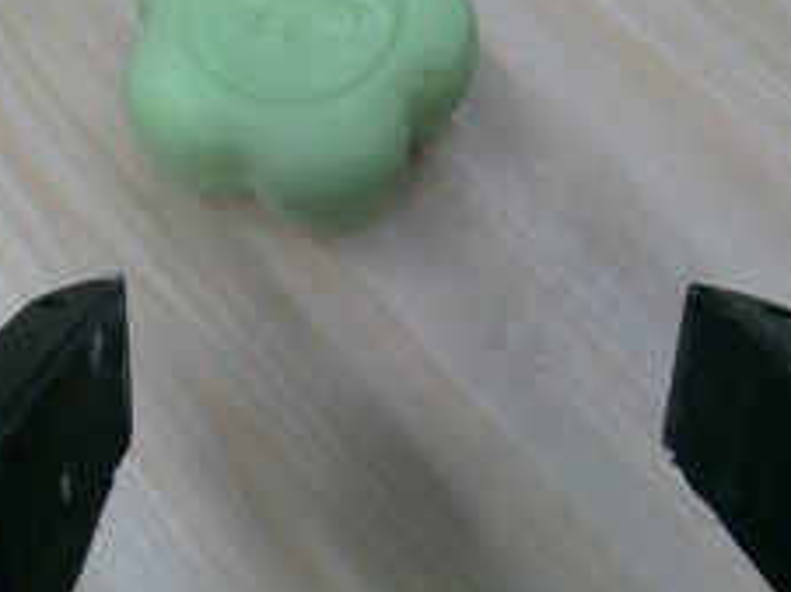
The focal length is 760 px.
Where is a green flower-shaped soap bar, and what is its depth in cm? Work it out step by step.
Pixel: (302, 61)
Opposite edges: (134, 49), (474, 49)
Span in pixels = 474 - 134 = 340 px
Real span: about 5.9 cm
Distance from the camera = focal length * real span / span in pixels = 760 * 5.9 / 340 = 13.2 cm
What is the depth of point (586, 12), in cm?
17.1
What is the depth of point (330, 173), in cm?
12.6
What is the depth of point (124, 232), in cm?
15.8
